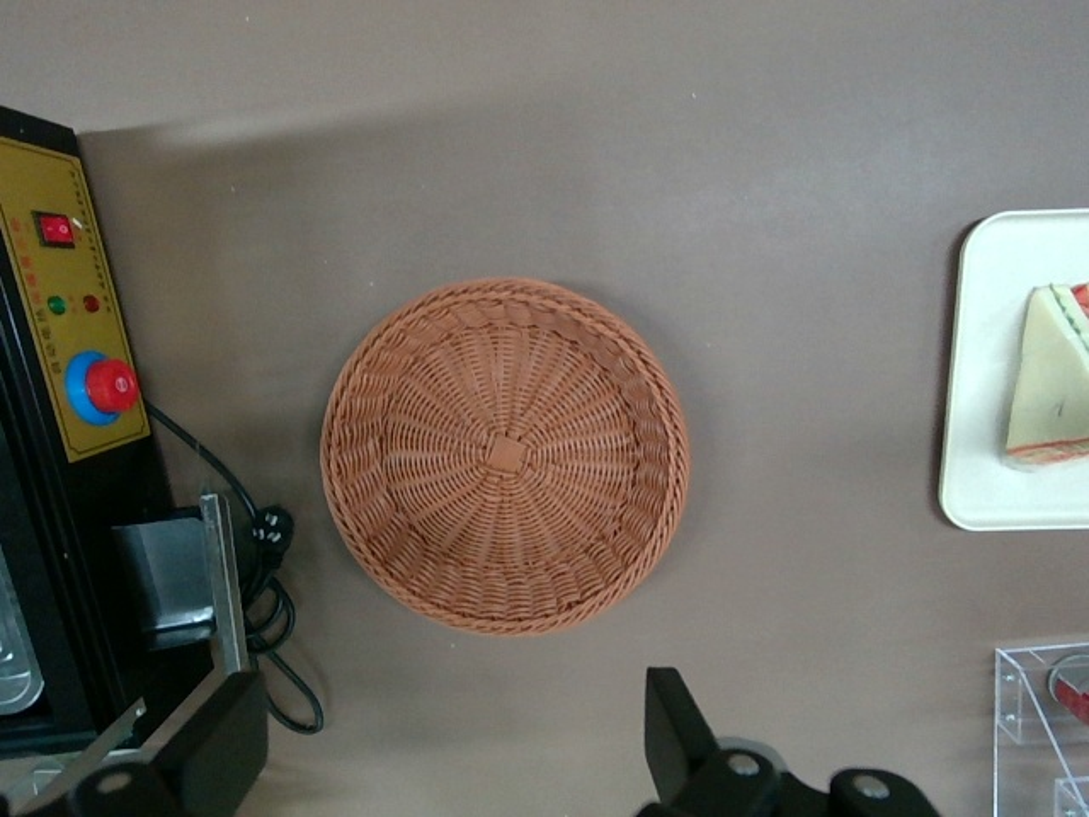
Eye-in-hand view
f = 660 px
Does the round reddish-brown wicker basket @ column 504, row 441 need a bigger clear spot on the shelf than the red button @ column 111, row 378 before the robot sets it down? yes
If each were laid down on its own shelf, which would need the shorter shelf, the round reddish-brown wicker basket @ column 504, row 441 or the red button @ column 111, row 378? the red button
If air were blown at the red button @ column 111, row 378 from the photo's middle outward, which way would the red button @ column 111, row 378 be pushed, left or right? left
